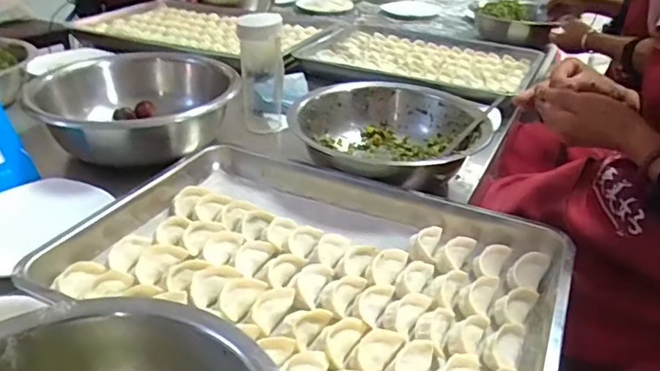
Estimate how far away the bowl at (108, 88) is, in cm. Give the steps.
Edges: (21, 89), (240, 89)
Real size ≈ 34.2 cm
Size in pixels = 240 - 21 = 219 px
Focal length ≈ 530 px
Depth = focal length × real size / size in pixels = 530 × 34.2 / 219 = 82.8 cm
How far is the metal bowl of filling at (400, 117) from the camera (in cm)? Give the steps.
Edges: (295, 103), (477, 152)
Real size ≈ 28.0 cm
Size in pixels = √((477 - 295)² + (152 - 103)²) = 188 px
Depth = focal length × real size / size in pixels = 530 × 28.0 / 188 = 78.9 cm
